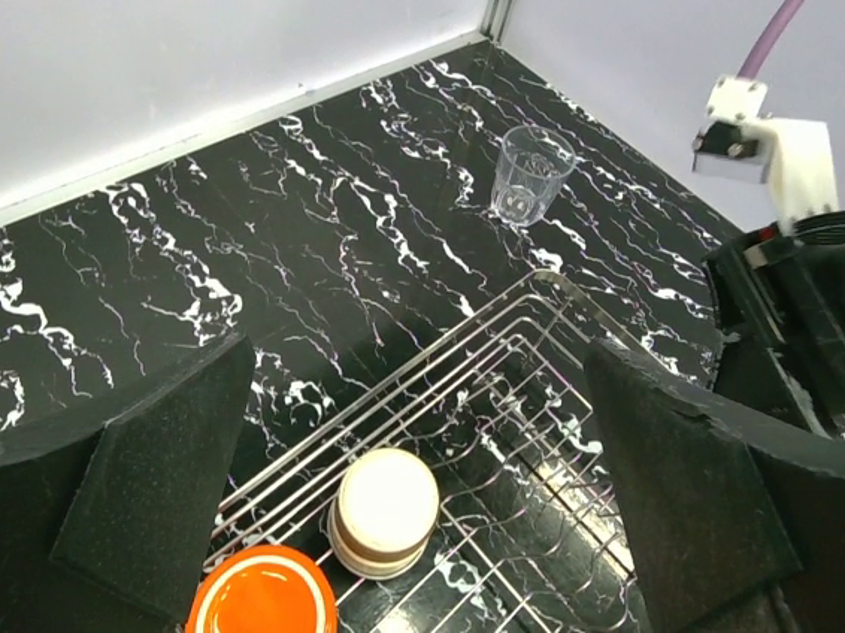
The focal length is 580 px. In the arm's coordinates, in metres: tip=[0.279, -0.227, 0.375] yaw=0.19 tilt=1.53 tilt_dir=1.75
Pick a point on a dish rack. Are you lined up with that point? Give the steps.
Dish rack: pixel (529, 554)
Going straight down, the gripper lands at: (341, 598)
Gap right in the picture ≈ 0.149 m
Gap up in the picture ≈ 0.038 m
Picture right, in the arm's axes = (cos(yaw), sin(yaw)) = (cos(0.19), sin(0.19)) = (0.982, 0.189)
Picture up, in the arm's axes = (-sin(yaw), cos(yaw)) = (-0.189, 0.982)
Move = gap right × picture right + gap up × picture up = 0.149 × (0.982, 0.189) + 0.038 × (-0.189, 0.982) = (0.139, 0.065) m
New position = tip + move = (0.279, -0.227) + (0.139, 0.065) = (0.418, -0.162) m
Distance to move = √(0.139² + 0.065²) = 0.153 m
Lined up (within 0.02 m)? 0.153 ≥ 0.02, so no
